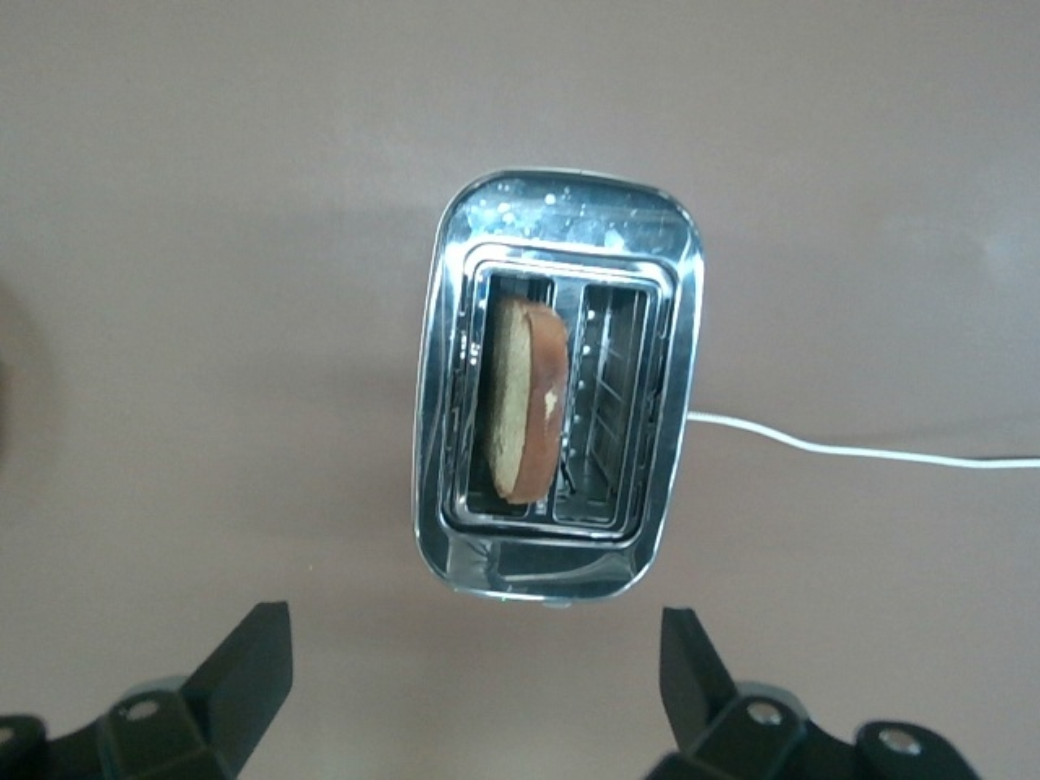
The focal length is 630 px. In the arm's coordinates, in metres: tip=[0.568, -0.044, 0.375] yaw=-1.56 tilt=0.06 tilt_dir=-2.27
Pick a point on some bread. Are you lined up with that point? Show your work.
Bread: pixel (528, 350)
Going straight down, the gripper lands at: (487, 445)
Gap right in the picture ≈ 0.022 m
Gap up in the picture ≈ 0.057 m
Picture right, in the arm's axes = (cos(yaw), sin(yaw)) = (cos(-1.56), sin(-1.56)) = (0.011, -1.000)
Picture up, in the arm's axes = (-sin(yaw), cos(yaw)) = (1.000, 0.011)
Move = gap right * picture right + gap up * picture up = 0.022 * (0.011, -1.000) + 0.057 * (1.000, 0.011) = (0.057, -0.021) m
New position = tip + move = (0.568, -0.044) + (0.057, -0.021) = (0.625, -0.065) m
Length of the move = sqrt(0.057^2 + (-0.021)^2) = 0.061 m
Lined up (within 0.02 m)? 0.061 >= 0.02, so no
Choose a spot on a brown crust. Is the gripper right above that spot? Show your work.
Brown crust: pixel (540, 459)
Going straight down, the gripper lands at: (487, 445)
Gap right in the picture ≈ 0.026 m
Gap up in the picture ≈ 0.004 m
Picture right, in the arm's axes = (cos(yaw), sin(yaw)) = (cos(-1.56), sin(-1.56)) = (0.011, -1.000)
Picture up, in the arm's axes = (-sin(yaw), cos(yaw)) = (1.000, 0.011)
Move = gap right * picture right + gap up * picture up = 0.026 * (0.011, -1.000) + 0.004 * (1.000, 0.011) = (0.004, -0.026) m
New position = tip + move = (0.568, -0.044) + (0.004, -0.026) = (0.572, -0.070) m
Length of the move = sqrt(0.004^2 + (-0.026)^2) = 0.026 m
Lined up (within 0.02 m)? 0.026 >= 0.02, so no
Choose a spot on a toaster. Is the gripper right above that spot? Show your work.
Toaster: pixel (597, 247)
Going straight down, the gripper lands at: (487, 445)
Gap right in the picture ≈ 0.061 m
Gap up in the picture ≈ 0.109 m
Picture right, in the arm's axes = (cos(yaw), sin(yaw)) = (cos(-1.56), sin(-1.56)) = (0.011, -1.000)
Picture up, in the arm's axes = (-sin(yaw), cos(yaw)) = (1.000, 0.011)
Move = gap right * picture right + gap up * picture up = 0.061 * (0.011, -1.000) + 0.109 * (1.000, 0.011) = (0.110, -0.060) m
New position = tip + move = (0.568, -0.044) + (0.110, -0.060) = (0.678, -0.104) m
Length of the move = sqrt(0.110^2 + (-0.060)^2) = 0.125 m
Lined up (within 0.02 m)? 0.125 >= 0.02, so no
